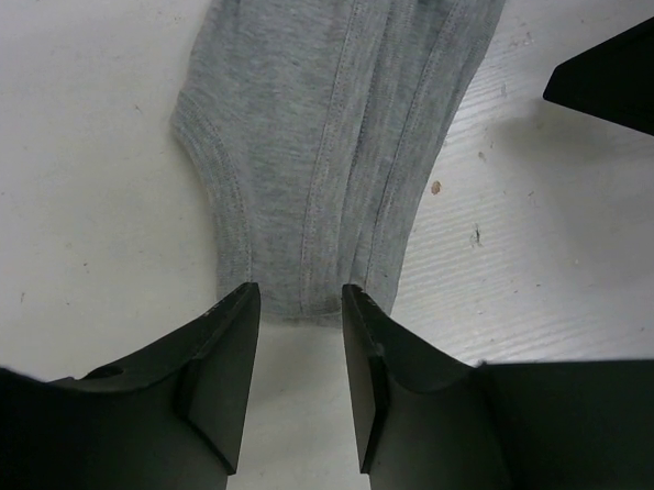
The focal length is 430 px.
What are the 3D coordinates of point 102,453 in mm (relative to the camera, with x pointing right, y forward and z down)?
(-28, 52, 26)

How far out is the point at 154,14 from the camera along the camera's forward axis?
0.582 feet

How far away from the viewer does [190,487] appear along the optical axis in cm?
7.9

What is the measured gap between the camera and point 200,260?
17.8 centimetres

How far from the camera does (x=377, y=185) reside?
7.13 inches

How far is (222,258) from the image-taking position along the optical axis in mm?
176

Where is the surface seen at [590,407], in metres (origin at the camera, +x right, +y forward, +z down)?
(0.019, 0.032, 0.012)

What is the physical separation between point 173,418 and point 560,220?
0.177 metres

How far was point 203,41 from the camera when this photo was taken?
0.570 ft

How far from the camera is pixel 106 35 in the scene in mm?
176

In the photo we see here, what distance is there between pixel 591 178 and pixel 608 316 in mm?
60

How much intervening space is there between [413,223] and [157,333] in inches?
4.60

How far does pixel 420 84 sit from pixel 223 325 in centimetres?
13.6

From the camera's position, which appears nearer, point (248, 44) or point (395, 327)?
point (395, 327)

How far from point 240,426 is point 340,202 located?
0.094 metres

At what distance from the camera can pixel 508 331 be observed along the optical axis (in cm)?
18.5

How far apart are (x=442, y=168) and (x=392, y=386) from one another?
0.439 feet

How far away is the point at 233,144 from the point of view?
0.581ft

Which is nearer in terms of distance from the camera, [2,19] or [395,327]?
[395,327]

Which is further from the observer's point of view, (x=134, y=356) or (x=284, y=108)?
(x=284, y=108)

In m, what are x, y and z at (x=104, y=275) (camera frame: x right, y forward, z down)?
(-0.093, 0.175, 0.013)
